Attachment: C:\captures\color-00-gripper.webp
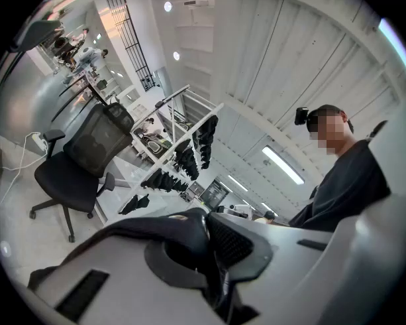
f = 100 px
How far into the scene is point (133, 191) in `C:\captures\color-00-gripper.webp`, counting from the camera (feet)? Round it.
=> I'd estimate 3 feet.
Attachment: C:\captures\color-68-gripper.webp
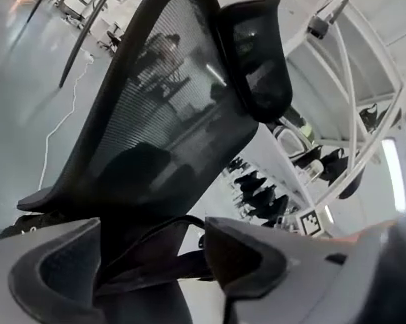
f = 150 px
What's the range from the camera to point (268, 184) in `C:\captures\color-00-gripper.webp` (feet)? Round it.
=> I'd estimate 11 feet.
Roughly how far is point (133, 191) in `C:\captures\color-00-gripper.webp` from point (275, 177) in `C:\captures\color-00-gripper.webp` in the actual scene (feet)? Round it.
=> Estimated: 12 feet.
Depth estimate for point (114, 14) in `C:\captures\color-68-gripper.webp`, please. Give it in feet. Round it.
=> It's about 9 feet away.
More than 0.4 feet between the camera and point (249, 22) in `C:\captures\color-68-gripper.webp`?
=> yes
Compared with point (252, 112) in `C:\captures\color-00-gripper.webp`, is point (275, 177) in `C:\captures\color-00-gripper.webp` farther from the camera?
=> yes
